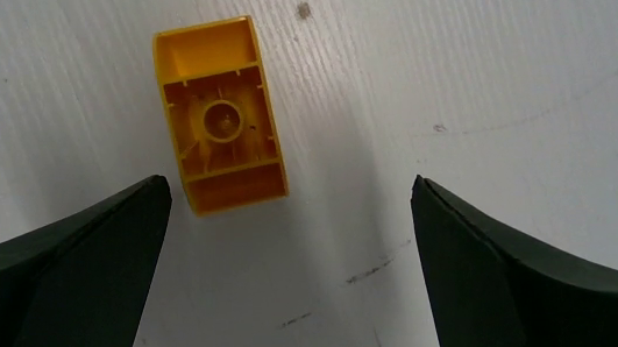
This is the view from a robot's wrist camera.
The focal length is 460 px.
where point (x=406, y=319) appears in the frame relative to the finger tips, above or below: Below.
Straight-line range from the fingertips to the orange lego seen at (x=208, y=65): 47 mm.
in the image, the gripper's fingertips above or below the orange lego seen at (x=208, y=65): Below.
